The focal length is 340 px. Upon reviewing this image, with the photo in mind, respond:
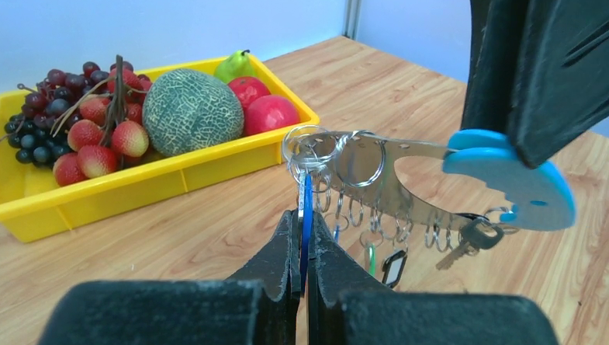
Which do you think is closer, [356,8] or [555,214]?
[555,214]

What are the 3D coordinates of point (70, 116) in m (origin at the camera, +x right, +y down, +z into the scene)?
(-0.280, -0.067, 0.401)

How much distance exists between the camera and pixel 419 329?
31 millimetres

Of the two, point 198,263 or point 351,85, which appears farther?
point 351,85

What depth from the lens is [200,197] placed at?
41.2 centimetres

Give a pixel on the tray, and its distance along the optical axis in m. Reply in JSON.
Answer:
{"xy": [126, 200], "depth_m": 0.374}

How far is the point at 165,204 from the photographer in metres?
0.401

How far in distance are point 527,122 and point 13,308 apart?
409 millimetres

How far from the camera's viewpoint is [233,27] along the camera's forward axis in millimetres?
654

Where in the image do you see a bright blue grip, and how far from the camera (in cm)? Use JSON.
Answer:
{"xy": [514, 180], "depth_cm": 13.1}

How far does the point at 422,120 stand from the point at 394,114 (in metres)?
0.048

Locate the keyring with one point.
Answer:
(406,180)

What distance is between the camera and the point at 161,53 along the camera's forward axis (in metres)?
0.579

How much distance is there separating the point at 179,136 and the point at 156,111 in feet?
0.121

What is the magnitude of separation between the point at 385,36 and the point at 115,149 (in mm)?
698

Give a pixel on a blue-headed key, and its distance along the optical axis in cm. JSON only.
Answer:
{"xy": [305, 211], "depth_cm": 12.1}

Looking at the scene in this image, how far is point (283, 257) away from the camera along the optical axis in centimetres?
9.1

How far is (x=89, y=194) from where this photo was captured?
335 mm

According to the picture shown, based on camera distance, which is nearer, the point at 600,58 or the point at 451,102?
the point at 600,58

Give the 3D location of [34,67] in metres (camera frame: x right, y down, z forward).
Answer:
(-0.373, -0.144, 0.464)

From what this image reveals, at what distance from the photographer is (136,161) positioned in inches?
15.31
